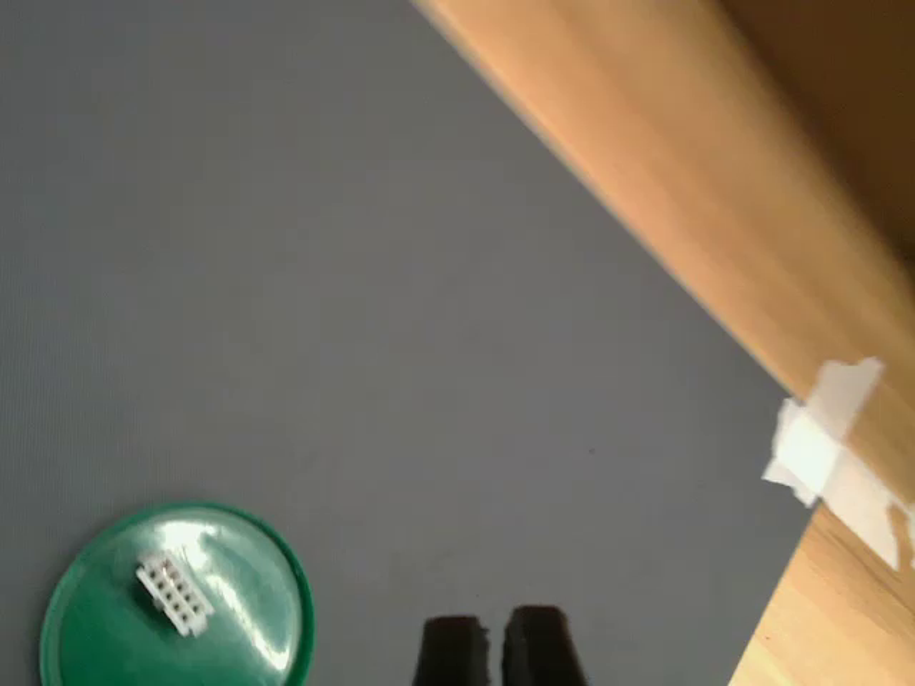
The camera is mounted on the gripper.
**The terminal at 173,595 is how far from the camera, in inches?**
I'd say 11.6 inches.

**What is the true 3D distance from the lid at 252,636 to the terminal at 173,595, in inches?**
Estimated: 1.2 inches.

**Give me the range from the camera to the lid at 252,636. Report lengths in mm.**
Somewhere near 303 millimeters.

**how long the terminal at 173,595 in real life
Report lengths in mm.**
Roughly 32 millimeters at its longest.

